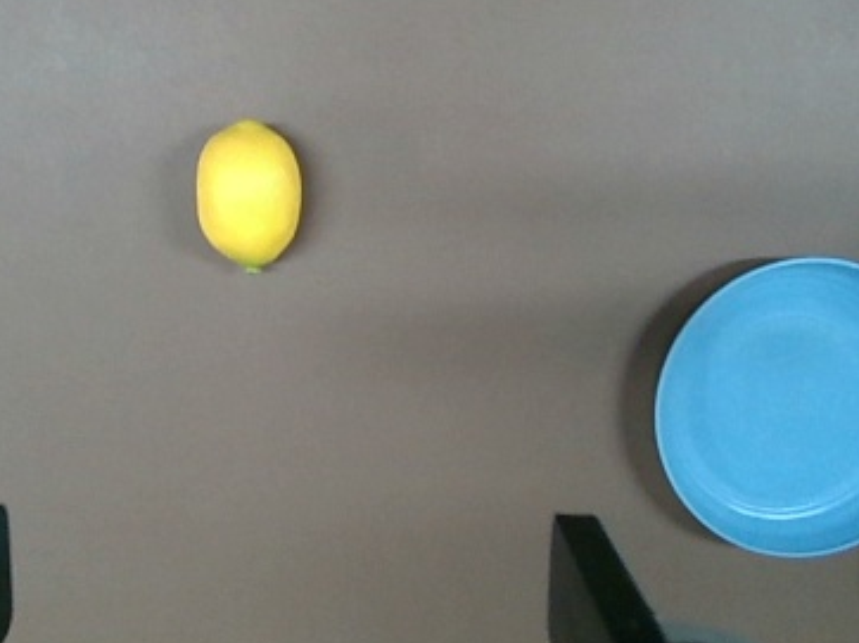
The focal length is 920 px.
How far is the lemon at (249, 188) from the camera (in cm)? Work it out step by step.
Physical size ≈ 9.0 cm
Opposite edges: (249, 119), (249, 269)
Size in the image = 269 − 119 = 150 px
Distance = focal length × physical size / size in the image = 920 × 9.0 / 150 = 55.2 cm
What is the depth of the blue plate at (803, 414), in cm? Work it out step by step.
Physical size ≈ 19.4 cm
Opposite edges: (805, 259), (805, 556)
Size in the image = 556 − 259 = 297 px
Distance = focal length × physical size / size in the image = 920 × 19.4 / 297 = 60.1 cm
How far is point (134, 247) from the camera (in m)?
0.589
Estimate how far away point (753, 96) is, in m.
0.593
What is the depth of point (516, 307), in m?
0.599
